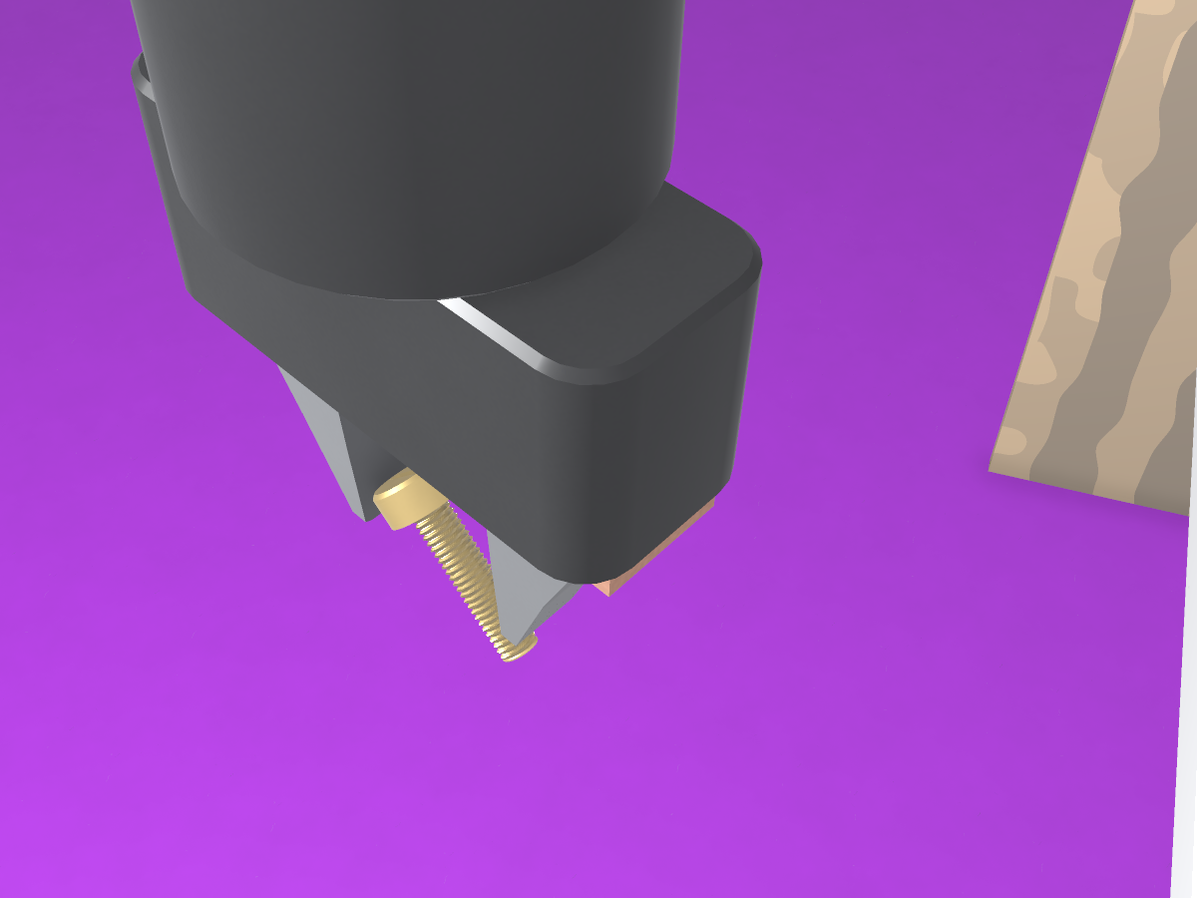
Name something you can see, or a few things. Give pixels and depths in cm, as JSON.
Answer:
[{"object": "bolt", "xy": [451, 548], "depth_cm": 26.4}]

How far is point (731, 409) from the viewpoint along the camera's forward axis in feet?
0.654

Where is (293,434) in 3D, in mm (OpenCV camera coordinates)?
(-373, -18, 1775)

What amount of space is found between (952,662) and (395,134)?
1484 millimetres

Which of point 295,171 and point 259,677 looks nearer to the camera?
point 295,171

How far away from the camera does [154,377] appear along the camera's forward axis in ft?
6.031

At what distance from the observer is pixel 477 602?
0.875ft

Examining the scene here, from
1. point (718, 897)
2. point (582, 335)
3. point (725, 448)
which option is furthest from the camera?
point (718, 897)

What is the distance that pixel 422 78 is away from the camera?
0.494ft

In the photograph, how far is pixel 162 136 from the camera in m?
0.210

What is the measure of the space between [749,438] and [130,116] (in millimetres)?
1110

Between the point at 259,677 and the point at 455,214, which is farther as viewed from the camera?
the point at 259,677

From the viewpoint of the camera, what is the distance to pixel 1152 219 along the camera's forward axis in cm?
142.1

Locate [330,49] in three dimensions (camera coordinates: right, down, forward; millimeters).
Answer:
(-27, -41, 148)

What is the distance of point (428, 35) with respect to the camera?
147 millimetres

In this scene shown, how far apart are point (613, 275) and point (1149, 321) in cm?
145.1

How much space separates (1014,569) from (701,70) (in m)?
1.026

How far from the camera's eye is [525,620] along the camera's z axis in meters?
0.243
